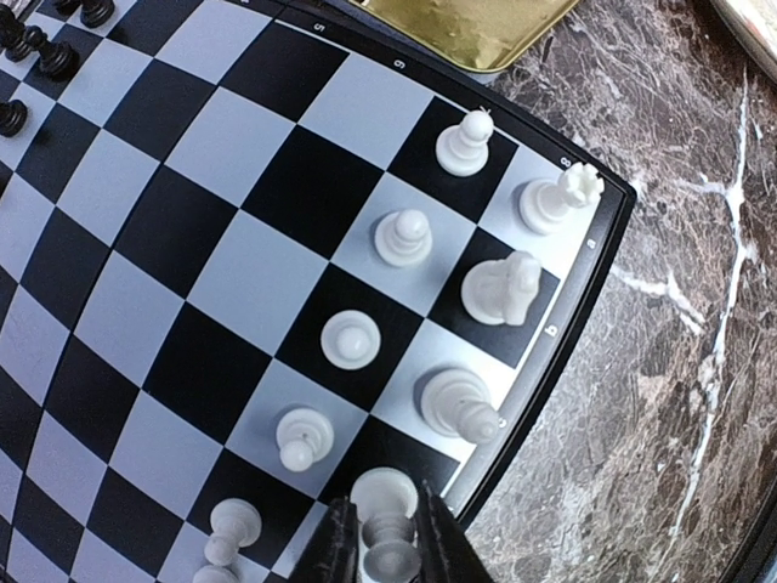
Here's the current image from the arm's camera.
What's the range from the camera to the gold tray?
0.140 meters
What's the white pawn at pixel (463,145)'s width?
0.015 meters
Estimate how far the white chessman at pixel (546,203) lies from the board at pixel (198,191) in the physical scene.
0.104 meters
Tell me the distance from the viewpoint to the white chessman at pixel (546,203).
0.112 meters
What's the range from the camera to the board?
0.116 meters
